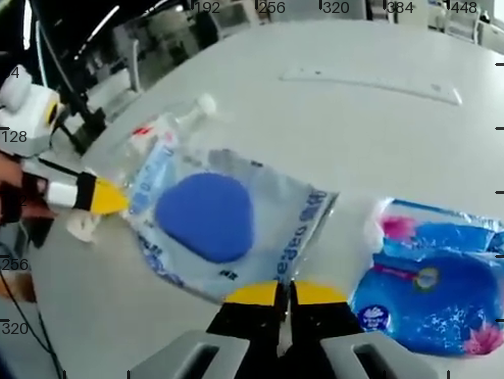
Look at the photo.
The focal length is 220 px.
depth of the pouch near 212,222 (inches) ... 6.7
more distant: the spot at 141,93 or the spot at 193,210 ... spot at 141,93
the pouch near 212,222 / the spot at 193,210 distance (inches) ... 1.0
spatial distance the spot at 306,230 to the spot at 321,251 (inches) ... 0.7
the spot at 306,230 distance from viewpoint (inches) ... 5.6
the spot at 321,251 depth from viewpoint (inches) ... 5.5
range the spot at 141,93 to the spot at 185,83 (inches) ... 41.7
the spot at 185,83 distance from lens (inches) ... 18.1
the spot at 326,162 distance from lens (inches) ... 7.4
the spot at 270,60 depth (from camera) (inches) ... 15.5
